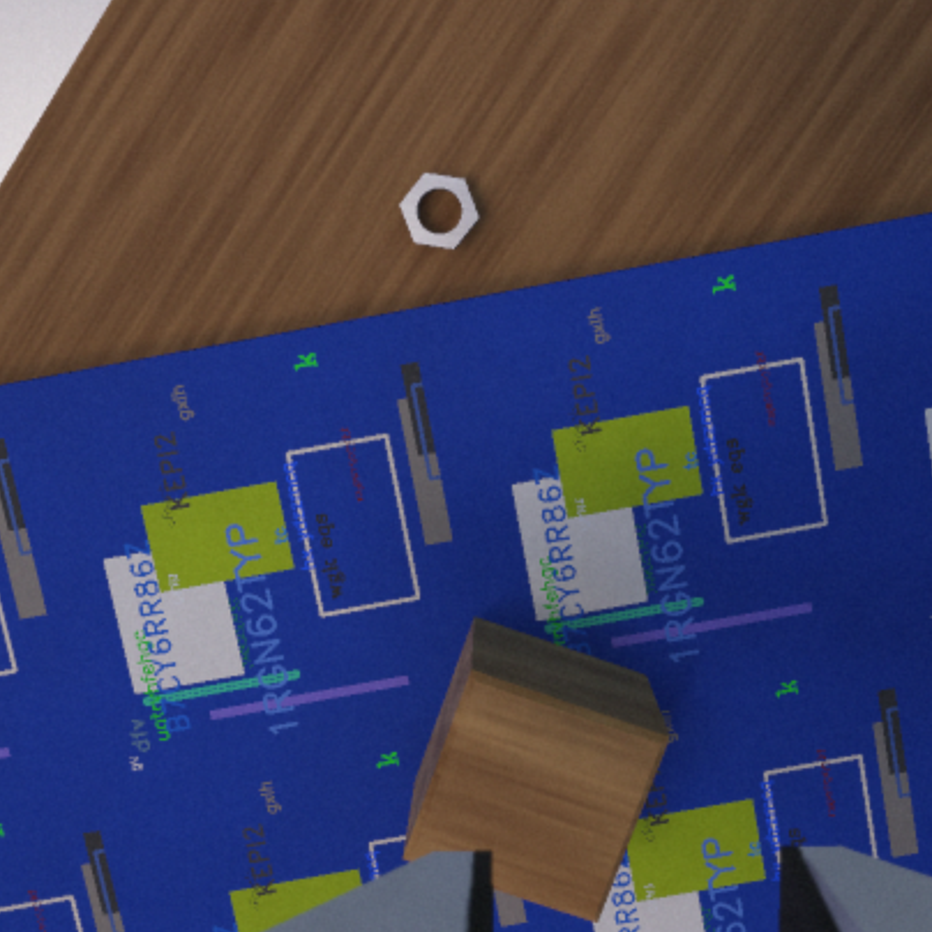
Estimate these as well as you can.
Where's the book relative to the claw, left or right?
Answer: Left.
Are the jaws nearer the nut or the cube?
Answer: The cube.
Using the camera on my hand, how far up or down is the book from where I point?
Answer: 1.0 cm up.
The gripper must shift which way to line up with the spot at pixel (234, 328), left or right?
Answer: Left.
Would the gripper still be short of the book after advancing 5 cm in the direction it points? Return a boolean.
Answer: True
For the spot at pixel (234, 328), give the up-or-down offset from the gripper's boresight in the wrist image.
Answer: 5.2 cm up.
